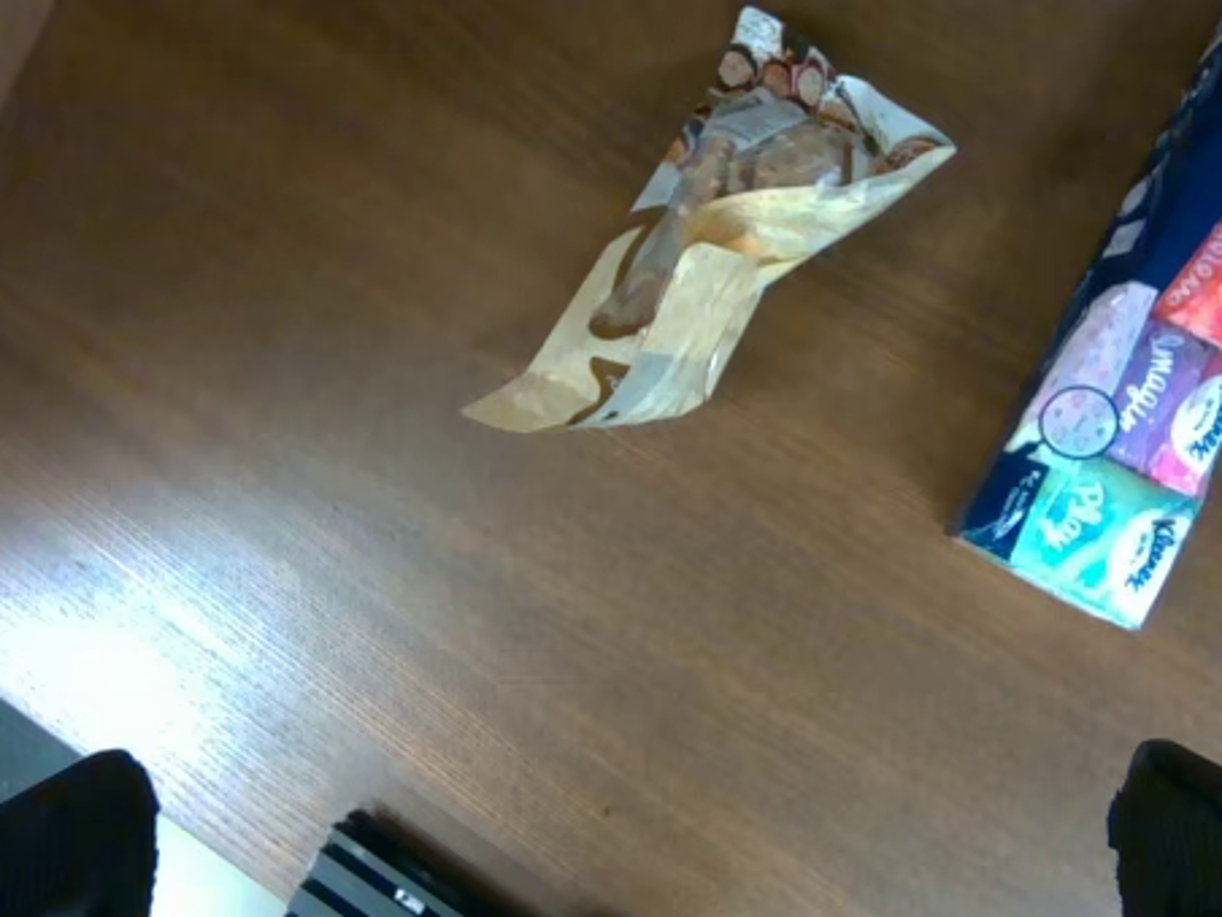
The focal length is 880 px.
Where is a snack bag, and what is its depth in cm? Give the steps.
Pixel: (796, 158)
Edges: (611, 422), (850, 78)
Size in pixels = √((850 - 611)² + (422 - 78)²) = 419 px
True size ≈ 16.5 cm
Distance from the camera = focal length · true size / size in pixels = 880 · 16.5 / 419 = 34.7 cm
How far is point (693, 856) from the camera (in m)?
0.40
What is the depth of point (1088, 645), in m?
0.38
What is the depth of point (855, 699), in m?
0.39
